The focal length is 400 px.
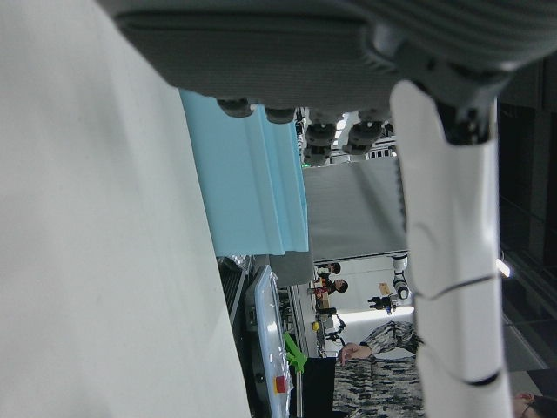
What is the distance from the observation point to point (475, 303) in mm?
101

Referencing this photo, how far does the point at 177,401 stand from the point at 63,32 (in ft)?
1.001

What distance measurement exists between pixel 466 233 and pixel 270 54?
57 millimetres

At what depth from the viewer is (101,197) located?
10.85 inches

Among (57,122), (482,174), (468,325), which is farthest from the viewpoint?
(57,122)

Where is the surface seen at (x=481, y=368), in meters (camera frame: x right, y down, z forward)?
(0.054, 0.044, 0.108)

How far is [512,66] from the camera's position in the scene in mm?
61

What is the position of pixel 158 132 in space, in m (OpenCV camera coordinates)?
(-0.118, -0.072, 0.392)

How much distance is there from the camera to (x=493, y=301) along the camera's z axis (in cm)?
10.2

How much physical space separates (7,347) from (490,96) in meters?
0.213

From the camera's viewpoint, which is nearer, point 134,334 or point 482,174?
point 482,174

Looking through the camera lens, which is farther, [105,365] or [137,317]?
[137,317]

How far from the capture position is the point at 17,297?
19.2cm

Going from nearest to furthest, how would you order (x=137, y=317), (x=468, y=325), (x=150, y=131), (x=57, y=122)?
(x=468, y=325), (x=57, y=122), (x=137, y=317), (x=150, y=131)

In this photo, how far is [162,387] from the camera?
0.331 m

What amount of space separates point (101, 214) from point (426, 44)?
0.846 feet

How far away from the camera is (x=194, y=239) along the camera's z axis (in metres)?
0.454

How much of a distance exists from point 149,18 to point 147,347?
0.290 metres

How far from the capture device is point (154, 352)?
32.4cm

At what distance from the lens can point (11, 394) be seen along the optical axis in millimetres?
182

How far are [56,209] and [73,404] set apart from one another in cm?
10.9

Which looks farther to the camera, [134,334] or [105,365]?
[134,334]

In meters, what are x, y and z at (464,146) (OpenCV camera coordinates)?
(0.036, -0.012, 0.079)
